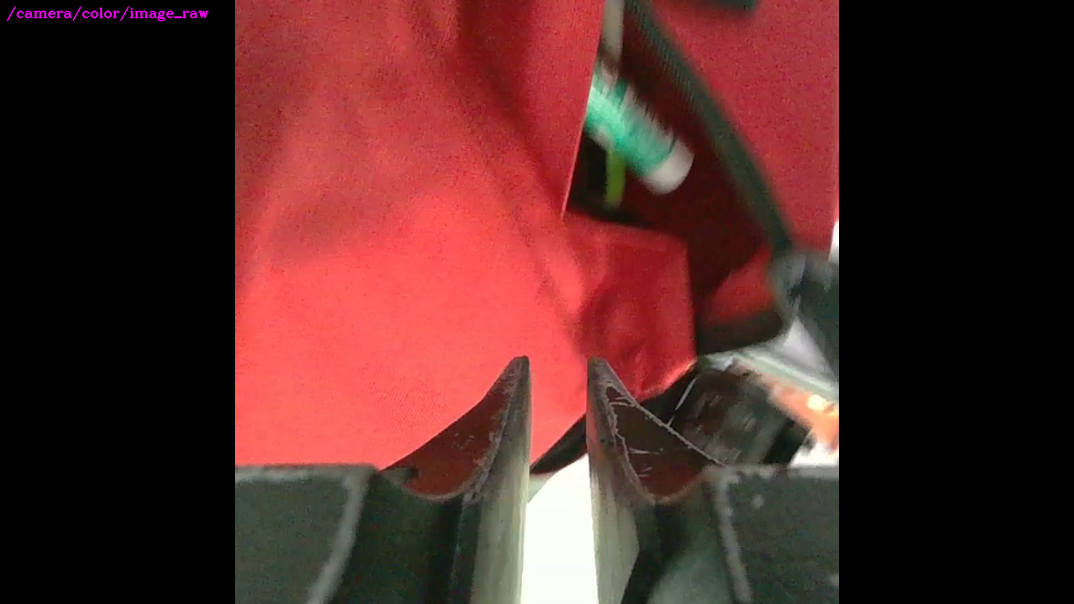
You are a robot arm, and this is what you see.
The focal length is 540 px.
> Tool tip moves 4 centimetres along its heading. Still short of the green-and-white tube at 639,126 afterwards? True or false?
True
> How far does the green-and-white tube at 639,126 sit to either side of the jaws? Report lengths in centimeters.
2.7 centimetres to the right
